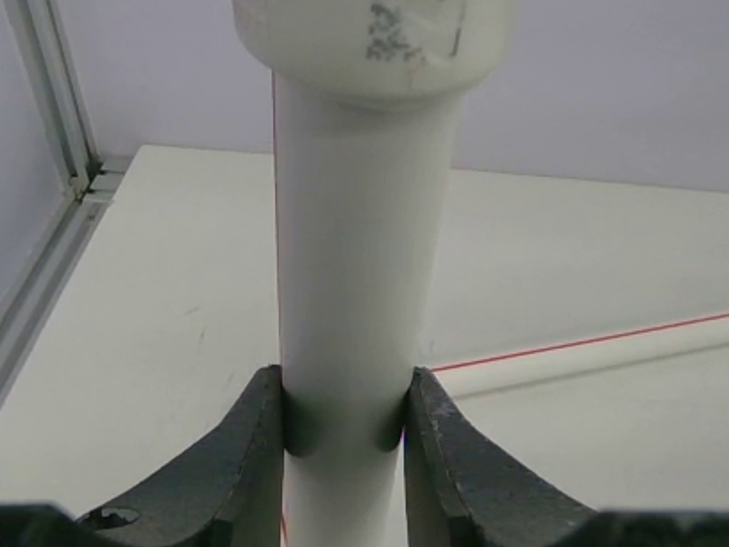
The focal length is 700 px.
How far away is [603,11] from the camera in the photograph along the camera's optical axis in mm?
551

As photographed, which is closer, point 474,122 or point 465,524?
point 465,524

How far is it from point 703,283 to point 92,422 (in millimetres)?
471

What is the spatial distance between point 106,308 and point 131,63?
0.229 metres

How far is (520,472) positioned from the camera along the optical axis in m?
0.091

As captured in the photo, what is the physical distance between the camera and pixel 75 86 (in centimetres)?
62.4

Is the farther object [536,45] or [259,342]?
[536,45]

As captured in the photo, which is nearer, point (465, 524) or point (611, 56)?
point (465, 524)

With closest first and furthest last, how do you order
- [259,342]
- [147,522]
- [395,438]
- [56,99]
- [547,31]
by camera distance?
[147,522] → [395,438] → [259,342] → [547,31] → [56,99]

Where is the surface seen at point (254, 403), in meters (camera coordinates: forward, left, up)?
(0.119, 0.019, -0.022)

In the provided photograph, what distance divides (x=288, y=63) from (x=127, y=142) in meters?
0.639

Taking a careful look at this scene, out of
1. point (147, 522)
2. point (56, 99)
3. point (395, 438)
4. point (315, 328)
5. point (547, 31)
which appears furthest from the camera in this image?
point (56, 99)

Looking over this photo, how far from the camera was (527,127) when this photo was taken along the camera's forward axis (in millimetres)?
624

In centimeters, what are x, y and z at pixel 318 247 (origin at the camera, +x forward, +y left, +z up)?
(9.7, 0.6, 0.3)

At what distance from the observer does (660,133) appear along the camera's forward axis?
61.7 cm

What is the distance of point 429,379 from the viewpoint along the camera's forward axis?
0.135m

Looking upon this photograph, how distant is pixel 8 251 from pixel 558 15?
490mm

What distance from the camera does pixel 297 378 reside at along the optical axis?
119mm

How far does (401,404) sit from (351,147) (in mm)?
58

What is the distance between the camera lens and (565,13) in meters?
0.554

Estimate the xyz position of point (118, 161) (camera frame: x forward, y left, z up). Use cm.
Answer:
(67.5, 23.6, 10.7)

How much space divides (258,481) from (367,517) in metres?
0.064

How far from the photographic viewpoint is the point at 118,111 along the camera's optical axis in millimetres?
648
